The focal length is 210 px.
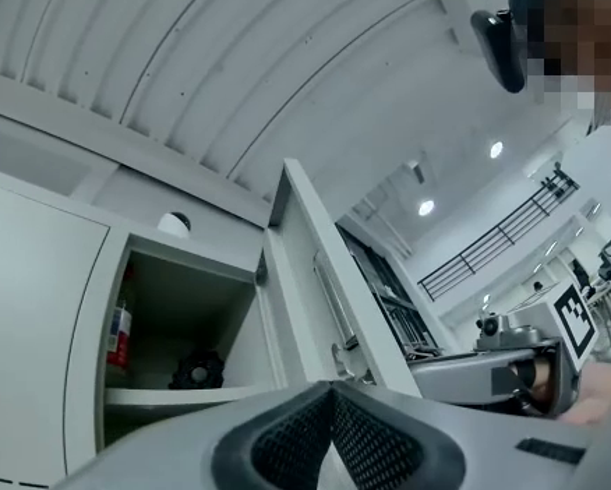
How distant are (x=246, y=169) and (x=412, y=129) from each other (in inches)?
43.69

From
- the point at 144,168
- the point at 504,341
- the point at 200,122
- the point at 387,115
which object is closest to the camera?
the point at 504,341

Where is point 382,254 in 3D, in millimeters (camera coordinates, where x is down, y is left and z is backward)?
(246, -2210, -5758)

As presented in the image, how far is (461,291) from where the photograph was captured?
500.8cm

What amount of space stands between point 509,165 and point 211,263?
8403mm

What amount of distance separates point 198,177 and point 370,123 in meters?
1.132

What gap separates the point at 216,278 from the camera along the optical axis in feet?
1.294

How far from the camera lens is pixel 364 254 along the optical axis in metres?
4.811

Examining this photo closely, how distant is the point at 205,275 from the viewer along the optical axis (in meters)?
0.381

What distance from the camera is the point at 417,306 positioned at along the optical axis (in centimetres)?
495.2

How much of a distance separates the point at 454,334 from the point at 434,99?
654.8cm

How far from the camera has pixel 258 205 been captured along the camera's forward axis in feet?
4.781

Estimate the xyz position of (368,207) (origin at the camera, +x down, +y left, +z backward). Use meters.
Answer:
(-0.925, -1.492, -4.880)

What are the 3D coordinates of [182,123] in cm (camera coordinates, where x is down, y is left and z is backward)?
(-69.7, 69.7, -106.1)

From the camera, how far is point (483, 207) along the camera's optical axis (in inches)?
203.39

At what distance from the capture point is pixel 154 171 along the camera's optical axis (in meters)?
1.004

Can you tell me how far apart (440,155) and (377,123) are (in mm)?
4412

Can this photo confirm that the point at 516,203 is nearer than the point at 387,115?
No

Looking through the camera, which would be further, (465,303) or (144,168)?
(465,303)

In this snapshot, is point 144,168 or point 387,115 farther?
point 387,115

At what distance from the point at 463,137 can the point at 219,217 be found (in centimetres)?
575.9

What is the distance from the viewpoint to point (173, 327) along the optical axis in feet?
1.486

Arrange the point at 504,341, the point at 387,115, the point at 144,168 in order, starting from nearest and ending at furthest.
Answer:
1. the point at 504,341
2. the point at 144,168
3. the point at 387,115
